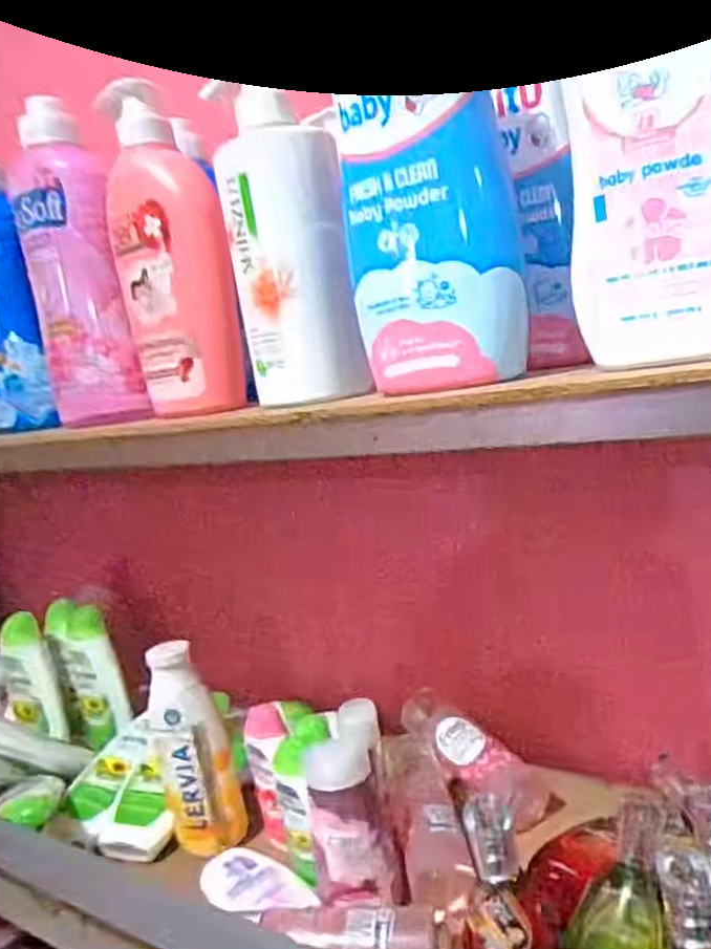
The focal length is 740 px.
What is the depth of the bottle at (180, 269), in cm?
50.3
